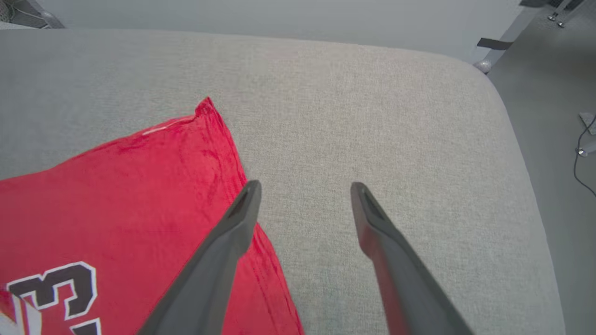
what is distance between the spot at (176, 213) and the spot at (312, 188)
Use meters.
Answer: 0.136
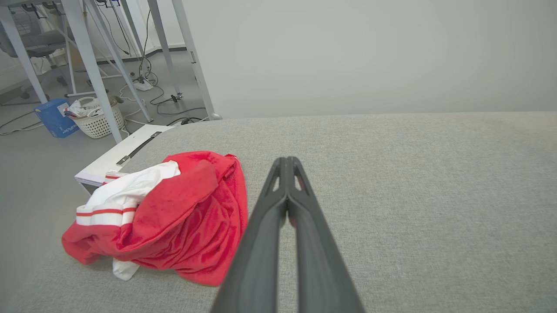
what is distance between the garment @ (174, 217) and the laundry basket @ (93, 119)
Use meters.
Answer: 1.328
